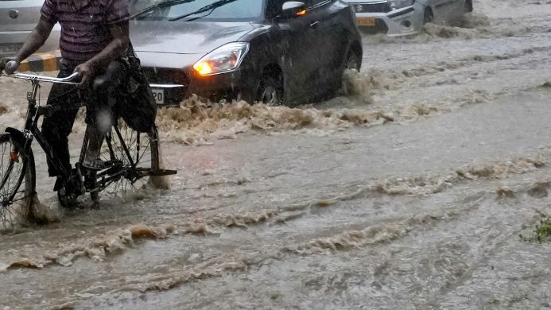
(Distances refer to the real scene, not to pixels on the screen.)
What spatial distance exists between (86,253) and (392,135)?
4254 mm

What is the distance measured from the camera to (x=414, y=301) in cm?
550

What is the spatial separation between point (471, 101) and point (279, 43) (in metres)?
2.48

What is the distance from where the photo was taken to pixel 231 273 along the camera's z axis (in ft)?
19.7

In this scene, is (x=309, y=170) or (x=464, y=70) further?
(x=464, y=70)

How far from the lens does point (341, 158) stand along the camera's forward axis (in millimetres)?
8960

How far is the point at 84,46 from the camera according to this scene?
681cm

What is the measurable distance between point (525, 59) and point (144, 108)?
30.3ft

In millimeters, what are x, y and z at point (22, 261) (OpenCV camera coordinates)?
(-1355, 573, 6107)

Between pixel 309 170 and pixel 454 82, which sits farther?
pixel 454 82

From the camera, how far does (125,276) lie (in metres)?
5.98

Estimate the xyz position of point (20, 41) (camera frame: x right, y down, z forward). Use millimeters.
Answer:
(-3264, -1450, 14555)

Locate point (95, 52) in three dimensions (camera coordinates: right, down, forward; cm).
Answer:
(-108, -61, 683)

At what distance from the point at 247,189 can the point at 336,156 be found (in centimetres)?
127

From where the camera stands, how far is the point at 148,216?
7.20 m

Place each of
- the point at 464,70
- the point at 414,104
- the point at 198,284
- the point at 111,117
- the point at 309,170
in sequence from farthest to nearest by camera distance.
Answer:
the point at 464,70
the point at 414,104
the point at 309,170
the point at 111,117
the point at 198,284

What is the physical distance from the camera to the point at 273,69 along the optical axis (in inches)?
408

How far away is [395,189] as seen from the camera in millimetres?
7822

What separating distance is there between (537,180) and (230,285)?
3.09m

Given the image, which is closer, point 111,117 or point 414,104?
point 111,117

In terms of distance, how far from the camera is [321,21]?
1130 cm

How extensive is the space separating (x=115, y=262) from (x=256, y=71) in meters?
4.04

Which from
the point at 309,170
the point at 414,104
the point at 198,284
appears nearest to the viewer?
the point at 198,284
